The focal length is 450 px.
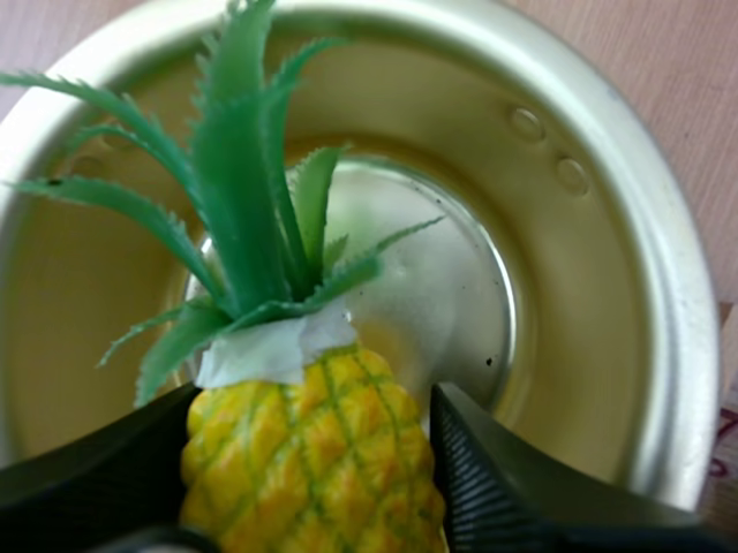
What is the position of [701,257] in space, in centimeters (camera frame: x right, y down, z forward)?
(6.2, -0.4, 8.3)

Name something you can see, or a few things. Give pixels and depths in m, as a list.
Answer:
- pineapple [310, 449]: 0.080 m

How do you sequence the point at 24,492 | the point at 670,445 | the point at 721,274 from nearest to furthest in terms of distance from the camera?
the point at 24,492, the point at 670,445, the point at 721,274

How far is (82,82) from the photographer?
100 millimetres

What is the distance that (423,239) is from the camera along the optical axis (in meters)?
0.157

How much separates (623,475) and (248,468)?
7.2 cm

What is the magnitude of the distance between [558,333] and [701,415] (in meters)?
0.049

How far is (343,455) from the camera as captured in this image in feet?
0.267

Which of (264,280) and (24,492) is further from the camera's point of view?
(264,280)

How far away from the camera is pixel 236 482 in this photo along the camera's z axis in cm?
8.0

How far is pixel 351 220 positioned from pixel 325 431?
92 mm

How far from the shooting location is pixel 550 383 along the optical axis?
0.443 ft

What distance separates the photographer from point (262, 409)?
8.4cm

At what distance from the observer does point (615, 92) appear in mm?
85

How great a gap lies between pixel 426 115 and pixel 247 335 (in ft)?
0.255

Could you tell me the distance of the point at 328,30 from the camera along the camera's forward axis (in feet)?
0.331

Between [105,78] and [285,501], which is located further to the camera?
[105,78]

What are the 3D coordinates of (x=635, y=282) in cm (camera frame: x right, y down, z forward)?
(5.2, 0.0, 8.8)
